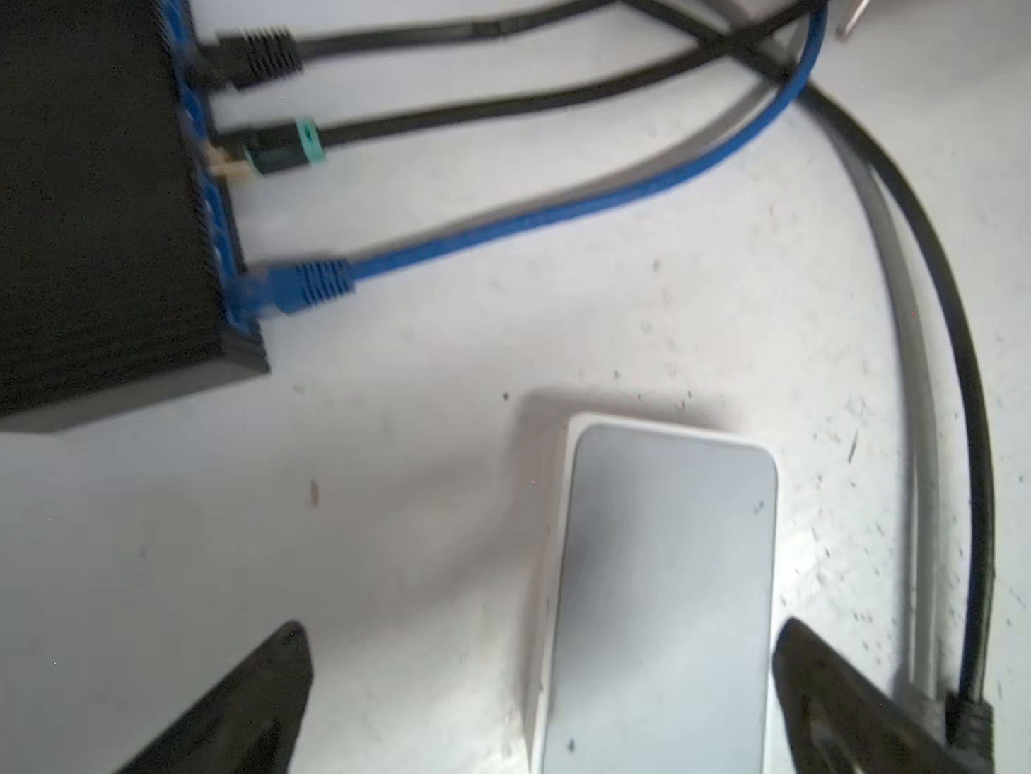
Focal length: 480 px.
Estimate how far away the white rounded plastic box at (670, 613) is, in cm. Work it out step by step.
Real size ≈ 7.1 cm
Endpoints: (537, 606), (771, 620)
Size in the image = √((771 − 537)² + (620 − 606)²) = 234 px
Depth = focal length × real size ÷ size in the image = 480 × 7.1 ÷ 234 = 14.6 cm
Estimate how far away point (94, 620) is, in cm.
14.2
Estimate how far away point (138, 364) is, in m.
0.127
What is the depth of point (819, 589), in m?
0.168
